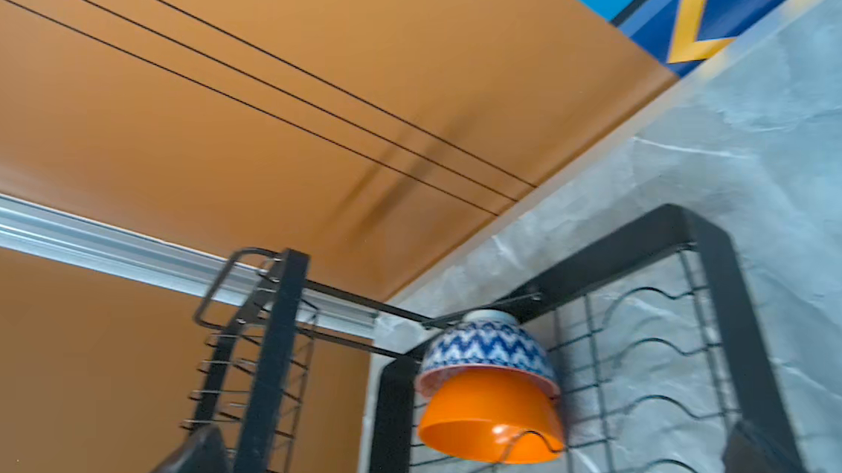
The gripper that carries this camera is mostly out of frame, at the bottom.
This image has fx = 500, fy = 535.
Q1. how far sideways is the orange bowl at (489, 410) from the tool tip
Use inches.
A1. right by 0.5

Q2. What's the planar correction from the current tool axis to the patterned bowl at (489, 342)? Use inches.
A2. right by 0.6; down by 7.6

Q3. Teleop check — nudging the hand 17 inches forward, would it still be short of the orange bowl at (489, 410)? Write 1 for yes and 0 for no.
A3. 0

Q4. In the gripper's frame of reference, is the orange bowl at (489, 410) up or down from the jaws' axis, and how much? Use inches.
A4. down by 8.5

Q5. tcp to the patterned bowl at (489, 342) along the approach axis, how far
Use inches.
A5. 8.7

